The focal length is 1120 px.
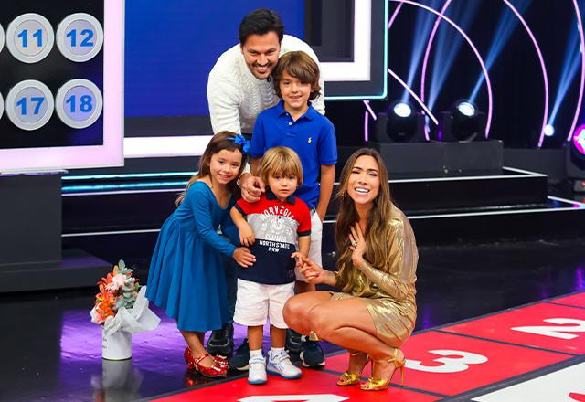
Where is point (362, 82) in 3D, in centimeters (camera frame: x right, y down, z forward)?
(46, -78, 738)

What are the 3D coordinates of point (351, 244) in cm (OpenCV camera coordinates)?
(22, 16, 414)

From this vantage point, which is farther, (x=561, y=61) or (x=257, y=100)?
(x=561, y=61)

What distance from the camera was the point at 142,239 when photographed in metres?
6.36

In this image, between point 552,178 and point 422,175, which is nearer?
point 422,175

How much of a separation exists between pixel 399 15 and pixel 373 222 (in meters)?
4.93

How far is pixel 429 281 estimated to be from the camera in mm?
6090

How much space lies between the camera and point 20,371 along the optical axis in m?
4.27

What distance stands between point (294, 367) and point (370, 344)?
1.18 ft

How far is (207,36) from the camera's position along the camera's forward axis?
725 cm

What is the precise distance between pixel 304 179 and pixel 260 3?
133 inches

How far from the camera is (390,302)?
13.3ft

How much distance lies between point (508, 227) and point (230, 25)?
2289mm

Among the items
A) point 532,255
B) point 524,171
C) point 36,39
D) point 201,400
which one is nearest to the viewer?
point 201,400

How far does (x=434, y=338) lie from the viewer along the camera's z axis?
4.83m

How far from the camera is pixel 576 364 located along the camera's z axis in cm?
441

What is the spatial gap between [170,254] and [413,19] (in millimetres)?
4992

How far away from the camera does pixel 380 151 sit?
308 inches

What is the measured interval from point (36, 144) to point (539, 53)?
16.9ft

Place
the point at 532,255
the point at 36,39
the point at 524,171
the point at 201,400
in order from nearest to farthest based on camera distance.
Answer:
the point at 201,400
the point at 36,39
the point at 532,255
the point at 524,171

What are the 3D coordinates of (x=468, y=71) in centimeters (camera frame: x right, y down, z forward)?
(144, -106, 910)

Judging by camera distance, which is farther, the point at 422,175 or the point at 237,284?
the point at 422,175

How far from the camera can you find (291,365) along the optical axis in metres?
4.18
